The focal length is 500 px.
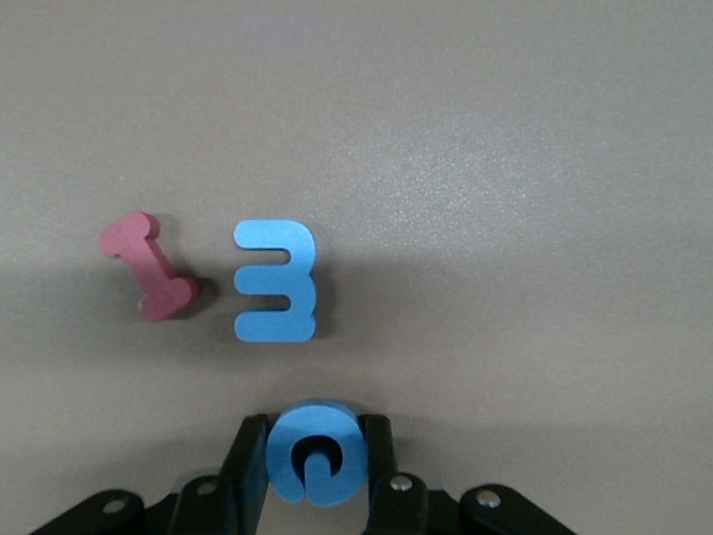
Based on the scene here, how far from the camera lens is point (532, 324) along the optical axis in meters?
0.15

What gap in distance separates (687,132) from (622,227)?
3.4cm

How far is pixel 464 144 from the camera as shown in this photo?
0.15 m

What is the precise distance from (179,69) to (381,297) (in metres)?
0.09

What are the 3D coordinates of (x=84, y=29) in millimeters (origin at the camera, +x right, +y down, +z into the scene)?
(-81, -71, 147)

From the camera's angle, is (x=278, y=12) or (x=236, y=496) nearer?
(x=236, y=496)

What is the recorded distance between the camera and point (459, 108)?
0.15 meters

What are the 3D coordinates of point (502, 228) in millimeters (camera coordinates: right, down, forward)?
(44, -12, 153)

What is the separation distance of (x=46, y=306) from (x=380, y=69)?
0.12 meters

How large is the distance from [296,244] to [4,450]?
0.366 feet

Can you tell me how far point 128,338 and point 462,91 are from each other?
12.6 cm

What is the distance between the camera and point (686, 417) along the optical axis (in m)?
0.16

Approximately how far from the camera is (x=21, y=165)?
0.15 m

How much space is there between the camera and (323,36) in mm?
148

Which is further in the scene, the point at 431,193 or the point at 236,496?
the point at 431,193

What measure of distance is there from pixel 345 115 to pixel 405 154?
0.02 m

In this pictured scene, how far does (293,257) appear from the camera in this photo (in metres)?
0.14

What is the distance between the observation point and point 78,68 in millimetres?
147

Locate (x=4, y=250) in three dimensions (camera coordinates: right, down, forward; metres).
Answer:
(-0.107, -0.005, 0.150)

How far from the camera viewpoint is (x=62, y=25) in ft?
0.48
